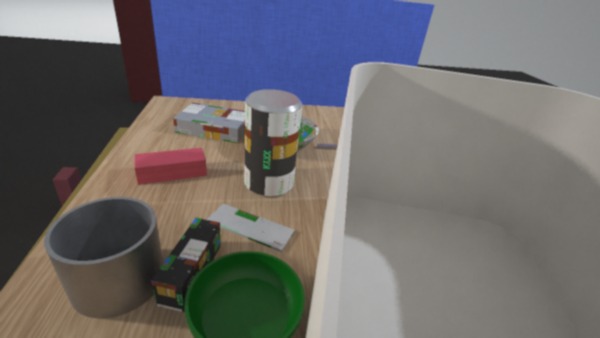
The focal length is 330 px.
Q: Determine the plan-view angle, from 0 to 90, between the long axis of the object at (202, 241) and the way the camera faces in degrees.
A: 7 degrees
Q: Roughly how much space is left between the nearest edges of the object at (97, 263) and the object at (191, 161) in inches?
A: 4 inches
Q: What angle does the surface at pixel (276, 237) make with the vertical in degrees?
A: 90 degrees
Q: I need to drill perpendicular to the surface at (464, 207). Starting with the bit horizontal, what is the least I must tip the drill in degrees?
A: 0 degrees
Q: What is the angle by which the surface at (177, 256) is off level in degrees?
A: 0 degrees
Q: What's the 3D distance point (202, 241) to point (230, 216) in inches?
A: 3 inches
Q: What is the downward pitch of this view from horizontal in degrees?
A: 32 degrees
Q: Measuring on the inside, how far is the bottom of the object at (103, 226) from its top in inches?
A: 2 inches
